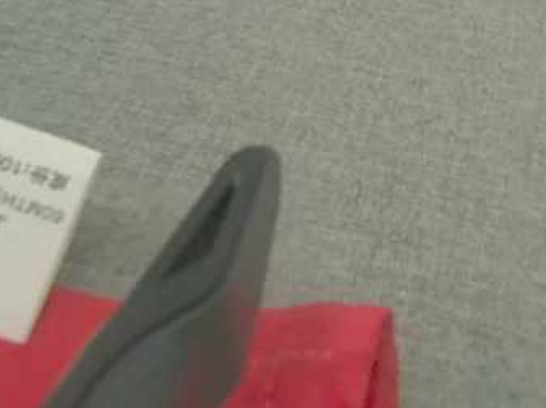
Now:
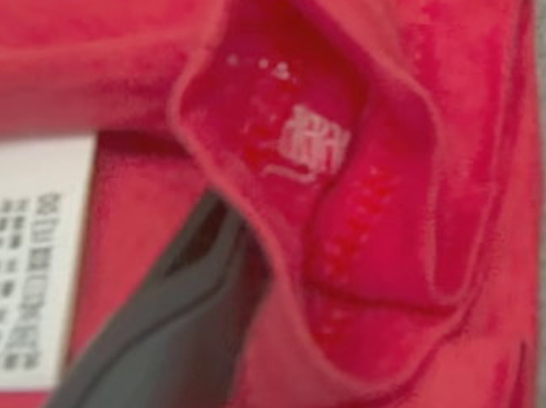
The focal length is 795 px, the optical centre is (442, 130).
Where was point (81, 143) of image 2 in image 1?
moved
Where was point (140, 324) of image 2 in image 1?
on the gripper
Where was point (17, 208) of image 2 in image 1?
moved
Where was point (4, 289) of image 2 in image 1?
moved
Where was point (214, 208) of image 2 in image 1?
on the gripper
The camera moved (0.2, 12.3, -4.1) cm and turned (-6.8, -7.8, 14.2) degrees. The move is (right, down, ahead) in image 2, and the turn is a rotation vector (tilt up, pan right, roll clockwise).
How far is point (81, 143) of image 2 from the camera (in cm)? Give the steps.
Match in image 1: it moved, so can't triangulate
Depth: about 10.3 cm
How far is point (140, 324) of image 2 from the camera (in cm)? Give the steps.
Match in image 1: it moves with the camera, so can't triangulate
Depth: about 7.7 cm
